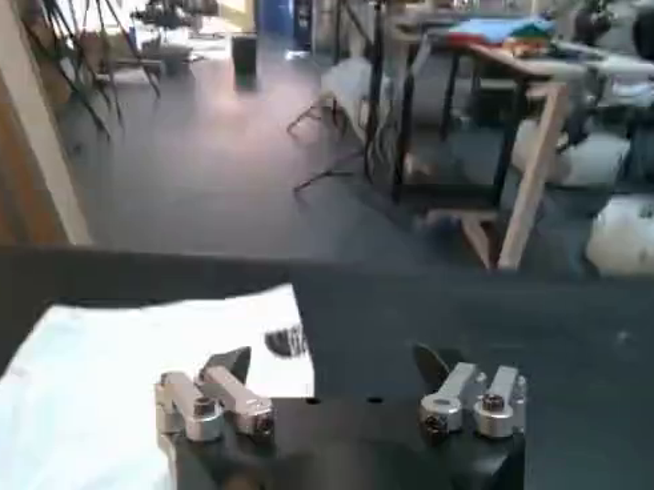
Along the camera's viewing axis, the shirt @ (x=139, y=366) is 26 centimetres out.
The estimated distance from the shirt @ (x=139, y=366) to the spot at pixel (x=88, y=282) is 11 centimetres.
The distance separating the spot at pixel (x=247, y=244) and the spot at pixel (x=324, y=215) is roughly 44 centimetres.
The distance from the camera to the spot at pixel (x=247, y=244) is 197 centimetres.
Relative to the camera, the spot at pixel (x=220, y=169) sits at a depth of 267 centimetres.
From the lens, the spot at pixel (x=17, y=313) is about 30 centimetres away.
